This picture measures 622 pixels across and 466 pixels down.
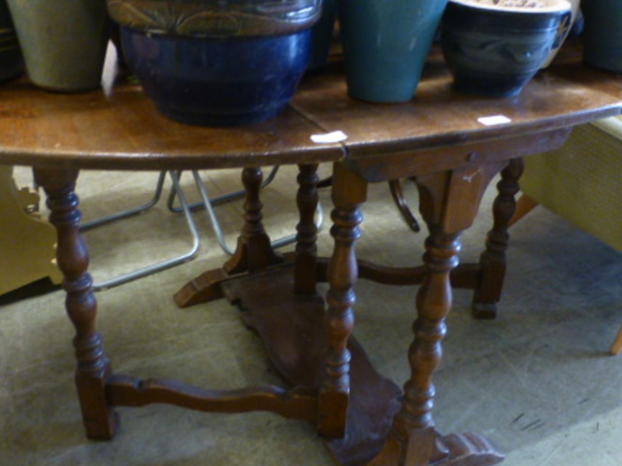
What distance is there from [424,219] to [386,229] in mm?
1215

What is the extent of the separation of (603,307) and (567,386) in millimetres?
409

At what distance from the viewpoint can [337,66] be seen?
43.6 inches

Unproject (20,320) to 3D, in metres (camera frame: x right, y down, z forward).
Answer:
(-0.82, 0.25, 1.74)

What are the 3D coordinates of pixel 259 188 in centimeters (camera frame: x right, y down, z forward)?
(-14, -12, 171)

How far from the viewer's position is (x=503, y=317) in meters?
1.83

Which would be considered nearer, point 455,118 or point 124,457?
point 455,118

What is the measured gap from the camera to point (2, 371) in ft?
5.11

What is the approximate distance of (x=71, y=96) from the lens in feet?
3.01

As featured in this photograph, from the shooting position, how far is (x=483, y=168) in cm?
99

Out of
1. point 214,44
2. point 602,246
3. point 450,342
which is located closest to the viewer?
point 214,44

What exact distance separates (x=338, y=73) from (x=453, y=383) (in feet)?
2.92

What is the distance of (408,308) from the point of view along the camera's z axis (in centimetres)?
186

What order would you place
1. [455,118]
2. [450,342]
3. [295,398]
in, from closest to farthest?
[455,118] < [295,398] < [450,342]

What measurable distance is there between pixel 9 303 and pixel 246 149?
134 centimetres

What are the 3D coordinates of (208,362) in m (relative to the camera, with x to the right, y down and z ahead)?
(-0.27, 0.34, 1.62)

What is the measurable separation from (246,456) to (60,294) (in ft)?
2.74

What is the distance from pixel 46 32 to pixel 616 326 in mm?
1663

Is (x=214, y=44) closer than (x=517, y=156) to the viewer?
Yes

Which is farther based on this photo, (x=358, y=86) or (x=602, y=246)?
(x=602, y=246)

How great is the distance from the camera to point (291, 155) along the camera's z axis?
2.57ft

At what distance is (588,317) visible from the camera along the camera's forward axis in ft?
6.04

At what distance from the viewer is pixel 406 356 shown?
1.67 m
